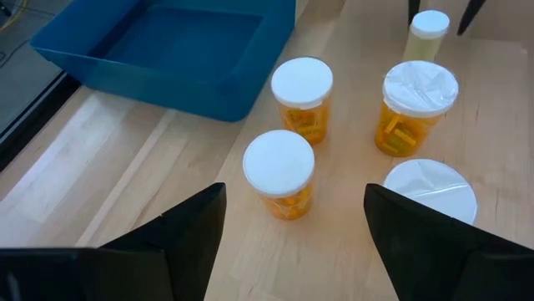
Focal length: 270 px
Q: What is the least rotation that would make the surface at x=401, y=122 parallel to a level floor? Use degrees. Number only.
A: 74
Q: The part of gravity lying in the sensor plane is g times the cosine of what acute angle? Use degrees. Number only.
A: 57
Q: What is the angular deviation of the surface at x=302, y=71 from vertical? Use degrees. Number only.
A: 87
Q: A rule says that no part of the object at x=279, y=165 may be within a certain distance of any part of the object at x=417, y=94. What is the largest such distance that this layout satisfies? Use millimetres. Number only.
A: 61
